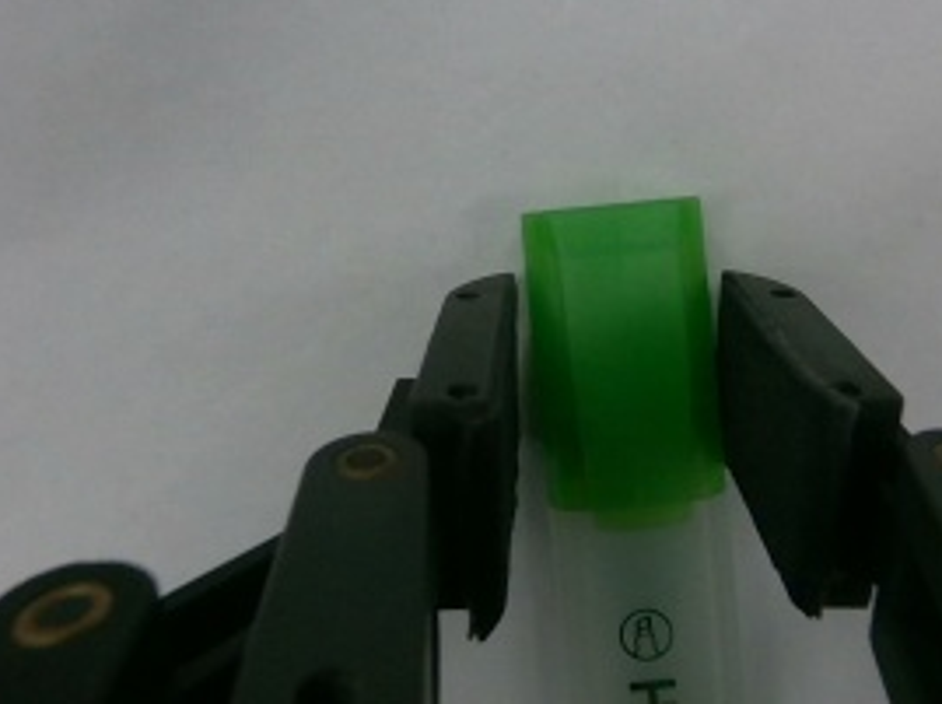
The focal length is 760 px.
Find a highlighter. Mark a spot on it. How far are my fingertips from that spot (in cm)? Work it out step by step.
Where the fingertips would meet: at (625, 327), depth ≈ 11.2 cm
Highlighter: at (614, 257), depth ≈ 9.1 cm
Ahead = object depth − fingertip depth = 9.1 − 11.2 = -2.1 cm
Right of the fingertips ≈ -0.3 cm
Down from the fingertips ≈ -1.0 cm
Distance = √(ahead² + right² + down²) = √((-2.1)² + (-0.3)² + (-1.0)²) = 2.3 cm
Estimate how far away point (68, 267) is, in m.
0.111
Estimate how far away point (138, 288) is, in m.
0.111
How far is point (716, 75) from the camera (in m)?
0.111
